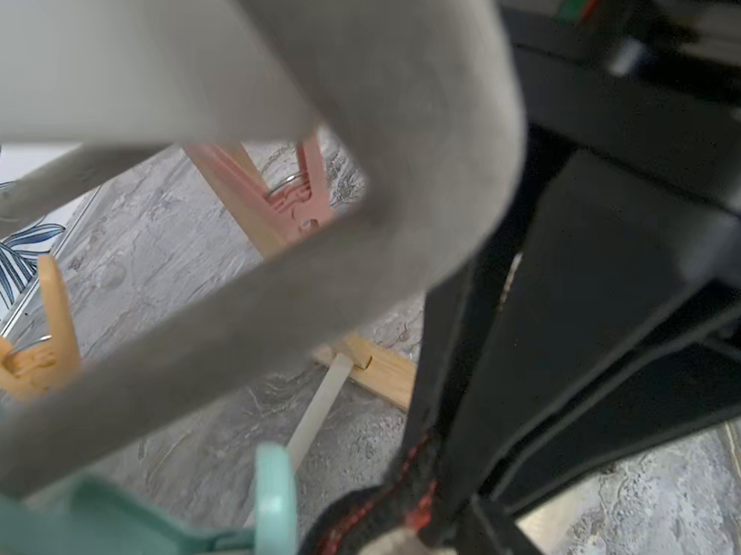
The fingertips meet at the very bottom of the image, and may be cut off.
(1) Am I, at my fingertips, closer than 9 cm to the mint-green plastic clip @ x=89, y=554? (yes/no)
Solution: yes
